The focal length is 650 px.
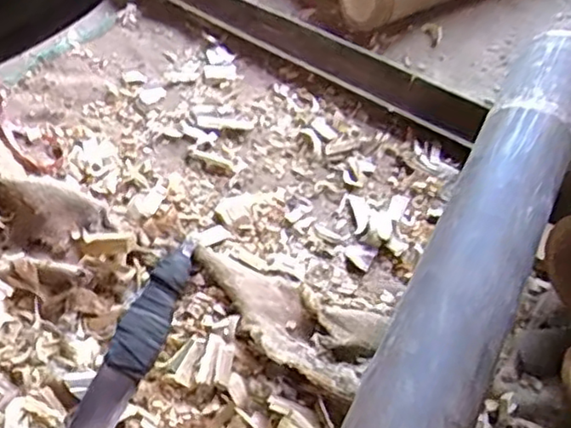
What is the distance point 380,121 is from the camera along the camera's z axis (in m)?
0.645

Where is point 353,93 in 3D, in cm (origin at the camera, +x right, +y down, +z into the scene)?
(6.5, -11.9, 65.1)

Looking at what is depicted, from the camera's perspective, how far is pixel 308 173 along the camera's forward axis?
0.600 m

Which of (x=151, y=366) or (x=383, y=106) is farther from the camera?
(x=383, y=106)

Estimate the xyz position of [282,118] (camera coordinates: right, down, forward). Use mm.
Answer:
(-4, -93, 633)

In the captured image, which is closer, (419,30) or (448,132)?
(448,132)

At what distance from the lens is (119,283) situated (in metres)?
0.505

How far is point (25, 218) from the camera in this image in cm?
52.0

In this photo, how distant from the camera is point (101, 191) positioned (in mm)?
554

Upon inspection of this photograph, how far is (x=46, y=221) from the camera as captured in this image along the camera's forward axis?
517 mm

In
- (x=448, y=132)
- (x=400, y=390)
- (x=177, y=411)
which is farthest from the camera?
(x=448, y=132)

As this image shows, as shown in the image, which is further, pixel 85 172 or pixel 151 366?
pixel 85 172

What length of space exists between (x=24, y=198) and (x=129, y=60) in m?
0.208

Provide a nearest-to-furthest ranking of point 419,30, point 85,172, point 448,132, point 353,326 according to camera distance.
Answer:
point 353,326 → point 85,172 → point 448,132 → point 419,30

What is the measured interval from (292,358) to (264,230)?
0.123m

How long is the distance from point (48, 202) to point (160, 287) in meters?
0.126

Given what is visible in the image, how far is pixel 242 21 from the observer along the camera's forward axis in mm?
698

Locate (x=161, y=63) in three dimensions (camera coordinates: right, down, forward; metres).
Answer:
(-0.130, -0.157, 0.664)

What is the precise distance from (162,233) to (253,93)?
0.649 ft

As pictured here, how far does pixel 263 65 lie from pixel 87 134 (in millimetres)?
199

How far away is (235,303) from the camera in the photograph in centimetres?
49.8

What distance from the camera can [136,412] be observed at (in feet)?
1.481

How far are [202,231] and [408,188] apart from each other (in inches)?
7.58
